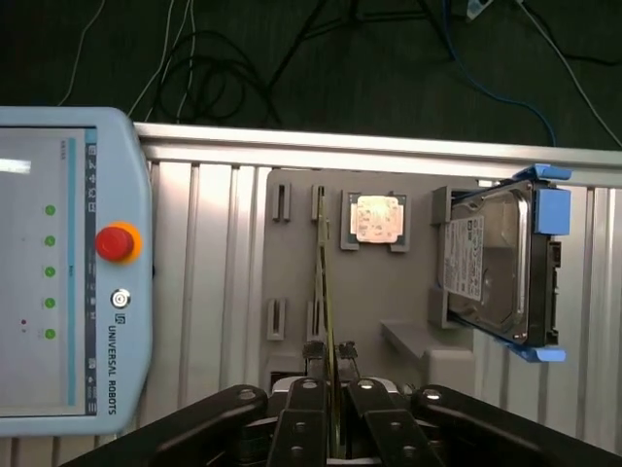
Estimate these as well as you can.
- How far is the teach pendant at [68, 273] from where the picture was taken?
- 343 mm.
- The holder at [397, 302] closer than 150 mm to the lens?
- No.
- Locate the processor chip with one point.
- [377, 218]
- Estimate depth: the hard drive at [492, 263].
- 261 mm.
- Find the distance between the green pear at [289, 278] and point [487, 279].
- Green pear not found.
